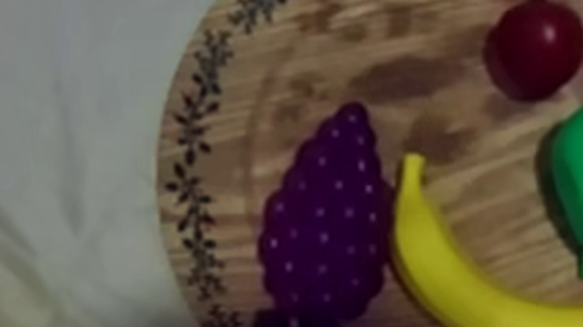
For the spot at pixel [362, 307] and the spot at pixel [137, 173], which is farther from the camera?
I think the spot at pixel [137, 173].
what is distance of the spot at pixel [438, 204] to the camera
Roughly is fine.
Close to 39 centimetres.
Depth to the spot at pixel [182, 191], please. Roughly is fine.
Depth: 41 centimetres.
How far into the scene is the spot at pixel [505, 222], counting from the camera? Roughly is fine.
The depth is 38 centimetres.
